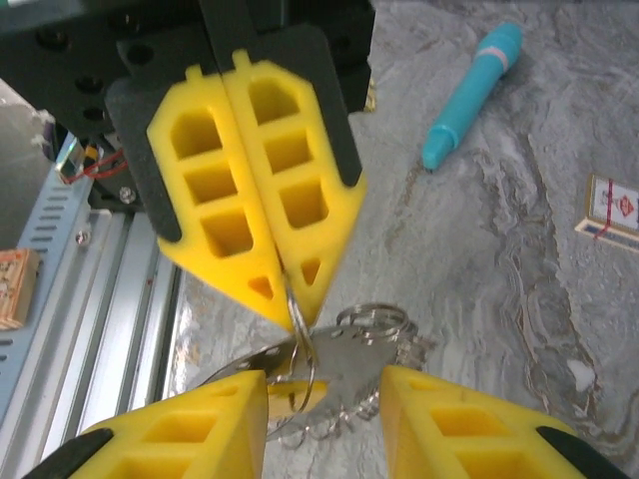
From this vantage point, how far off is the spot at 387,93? 17.3 inches
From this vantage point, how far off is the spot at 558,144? 15.9 inches
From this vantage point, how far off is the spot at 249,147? 3.5 inches
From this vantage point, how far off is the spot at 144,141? 3.4 inches
